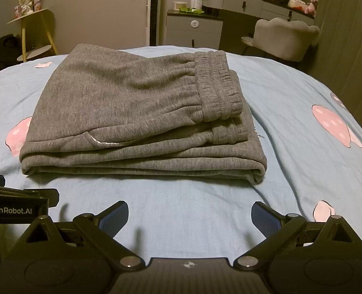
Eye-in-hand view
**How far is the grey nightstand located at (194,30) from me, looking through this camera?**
Roughly 1.252m.

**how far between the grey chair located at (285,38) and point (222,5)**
Roughly 0.495m.

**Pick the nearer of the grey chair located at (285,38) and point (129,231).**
Point (129,231).

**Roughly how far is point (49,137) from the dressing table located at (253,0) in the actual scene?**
Roughly 1.509m.

